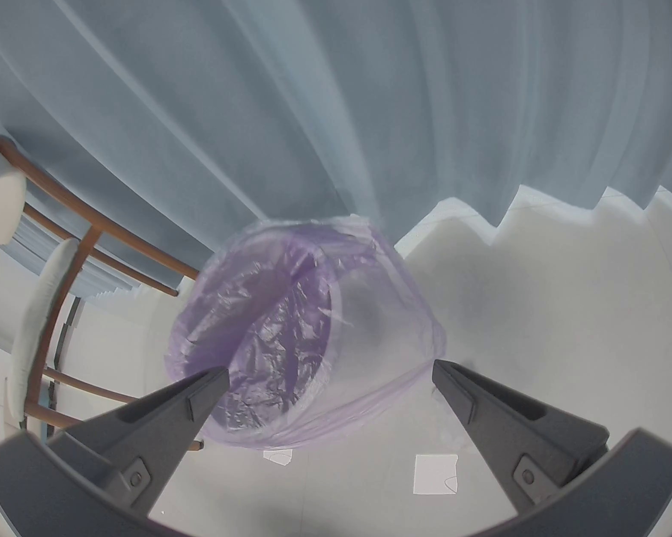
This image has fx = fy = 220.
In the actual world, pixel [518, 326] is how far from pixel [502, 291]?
6.7 cm
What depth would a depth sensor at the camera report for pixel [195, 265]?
56.0 cm
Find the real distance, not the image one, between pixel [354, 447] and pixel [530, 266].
44.1 cm
